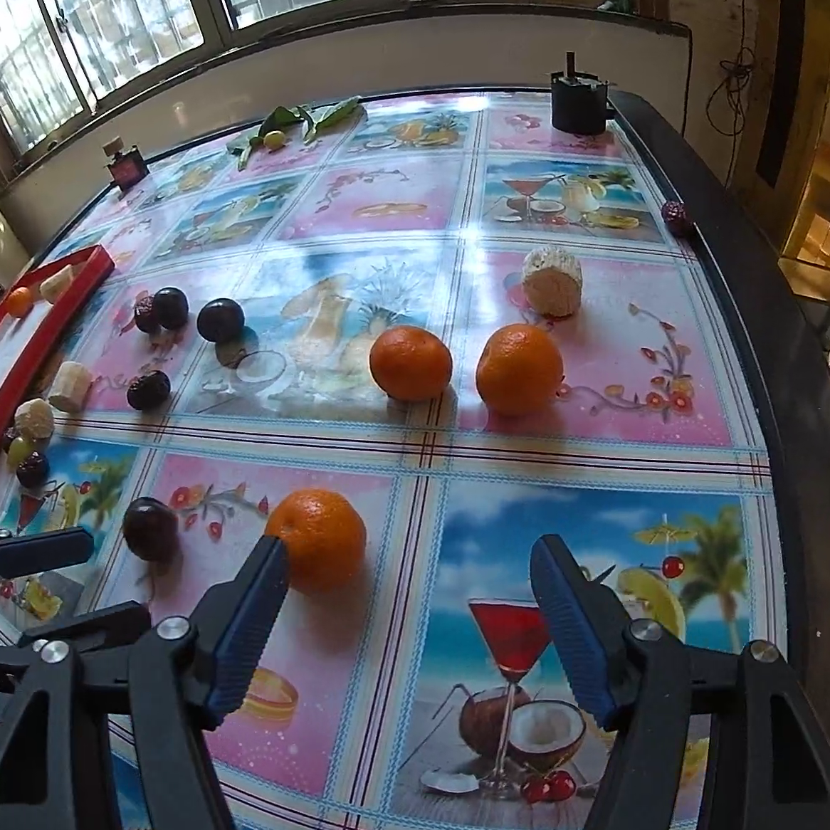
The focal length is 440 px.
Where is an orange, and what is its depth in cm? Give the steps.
Pixel: (521, 362)
Edges: (502, 414), (538, 328)
Apparent size = √((538 - 502)² + (414 - 328)²) = 93 px
Physical size ≈ 3.6 cm
Distance from the camera = focal length × physical size / apparent size = 440 × 3.6 / 93 = 17.0 cm
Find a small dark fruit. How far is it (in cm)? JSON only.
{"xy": [149, 527], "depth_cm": 15.7}
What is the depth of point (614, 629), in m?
0.074
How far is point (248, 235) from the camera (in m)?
0.301
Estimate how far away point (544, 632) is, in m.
0.131
